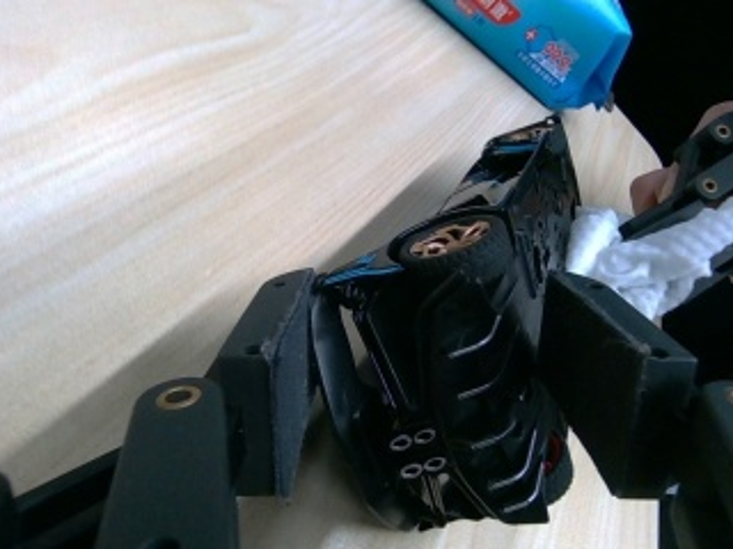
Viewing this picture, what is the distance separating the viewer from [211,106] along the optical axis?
149 mm

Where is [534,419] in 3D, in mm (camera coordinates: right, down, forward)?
(30, 26, 87)

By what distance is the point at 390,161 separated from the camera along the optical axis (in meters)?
0.19

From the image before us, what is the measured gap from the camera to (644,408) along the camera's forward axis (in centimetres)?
6.6

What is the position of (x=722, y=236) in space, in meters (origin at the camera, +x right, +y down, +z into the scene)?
(0.103, -0.011, 0.138)

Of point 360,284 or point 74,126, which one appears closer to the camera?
point 360,284

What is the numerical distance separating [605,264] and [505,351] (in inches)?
3.27

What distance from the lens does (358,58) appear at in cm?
21.1

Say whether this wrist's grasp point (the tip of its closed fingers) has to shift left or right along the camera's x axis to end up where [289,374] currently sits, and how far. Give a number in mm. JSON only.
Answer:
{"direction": "left", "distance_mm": 26}

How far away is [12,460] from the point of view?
84 mm

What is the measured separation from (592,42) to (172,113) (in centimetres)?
25.0

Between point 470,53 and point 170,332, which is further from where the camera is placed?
point 470,53

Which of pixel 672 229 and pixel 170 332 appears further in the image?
pixel 672 229

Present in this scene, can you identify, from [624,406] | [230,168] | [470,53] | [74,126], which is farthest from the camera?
[470,53]

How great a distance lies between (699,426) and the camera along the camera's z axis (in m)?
0.06

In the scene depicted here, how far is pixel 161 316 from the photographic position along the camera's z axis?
11.0 centimetres

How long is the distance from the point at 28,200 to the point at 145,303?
0.03m

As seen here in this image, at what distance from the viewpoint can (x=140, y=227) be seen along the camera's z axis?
118mm

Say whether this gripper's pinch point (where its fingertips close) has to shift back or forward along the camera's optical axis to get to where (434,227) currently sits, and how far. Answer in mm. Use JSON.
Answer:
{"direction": "back", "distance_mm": 21}

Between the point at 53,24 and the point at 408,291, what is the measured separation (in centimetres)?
12.1

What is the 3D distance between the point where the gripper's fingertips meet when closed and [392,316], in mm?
31

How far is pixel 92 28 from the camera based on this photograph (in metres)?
0.14

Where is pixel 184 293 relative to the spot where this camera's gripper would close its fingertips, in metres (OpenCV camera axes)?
(-0.056, -0.003, 0.003)

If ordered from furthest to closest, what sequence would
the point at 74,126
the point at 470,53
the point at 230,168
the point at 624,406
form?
1. the point at 470,53
2. the point at 230,168
3. the point at 74,126
4. the point at 624,406

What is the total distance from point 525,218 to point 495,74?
0.739 feet

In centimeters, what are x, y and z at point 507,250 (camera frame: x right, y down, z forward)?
(2.5, -0.4, 8.7)
